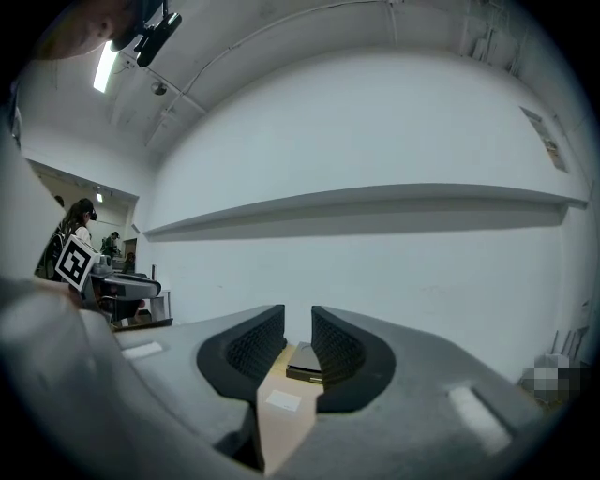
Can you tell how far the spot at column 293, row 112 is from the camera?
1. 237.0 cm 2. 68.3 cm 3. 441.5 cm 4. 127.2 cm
2
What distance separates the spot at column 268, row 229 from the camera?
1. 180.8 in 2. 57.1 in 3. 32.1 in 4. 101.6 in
3
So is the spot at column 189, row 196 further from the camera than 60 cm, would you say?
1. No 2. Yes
2
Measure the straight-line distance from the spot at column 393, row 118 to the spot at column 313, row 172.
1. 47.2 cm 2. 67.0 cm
1
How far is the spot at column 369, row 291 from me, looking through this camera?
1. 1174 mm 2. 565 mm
2
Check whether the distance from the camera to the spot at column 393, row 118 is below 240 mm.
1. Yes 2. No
2
